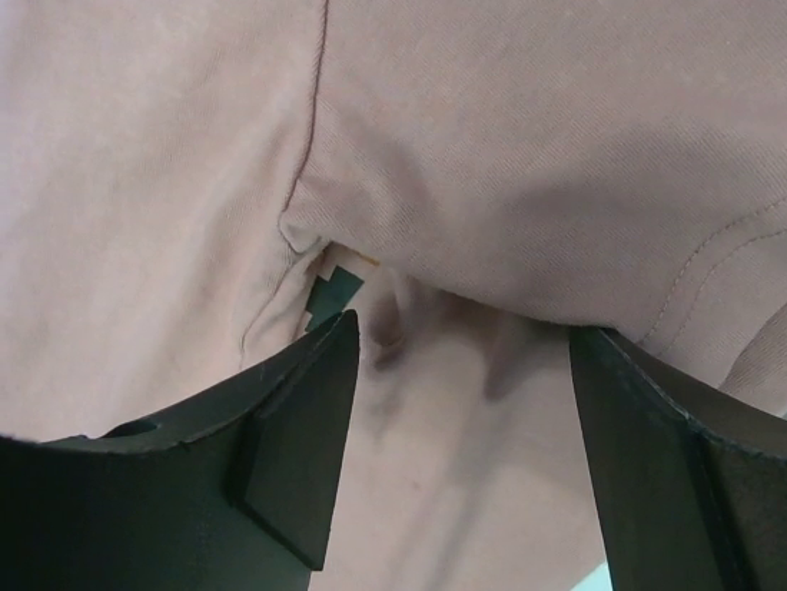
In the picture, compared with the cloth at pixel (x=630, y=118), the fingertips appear lower.
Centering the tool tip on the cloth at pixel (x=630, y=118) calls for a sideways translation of 3.4 cm right.
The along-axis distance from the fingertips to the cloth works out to 1.2 cm.
